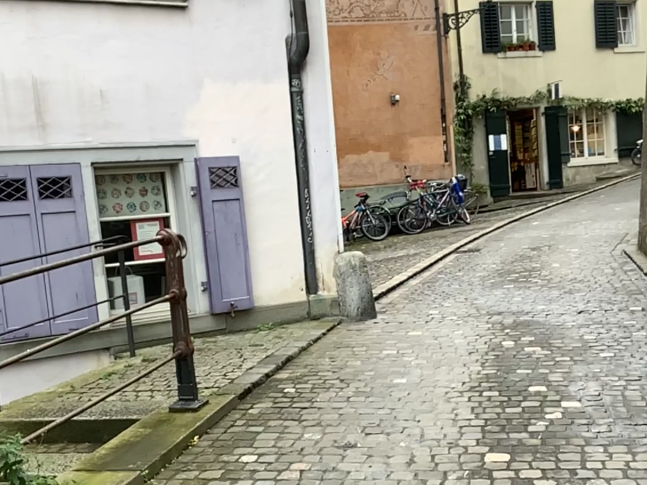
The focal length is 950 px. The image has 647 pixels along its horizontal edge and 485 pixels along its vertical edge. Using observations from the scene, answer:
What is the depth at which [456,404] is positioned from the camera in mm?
4783

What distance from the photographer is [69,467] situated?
3.84 meters

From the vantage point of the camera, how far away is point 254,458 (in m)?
4.20

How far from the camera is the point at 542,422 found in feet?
14.3

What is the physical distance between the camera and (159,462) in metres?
4.19
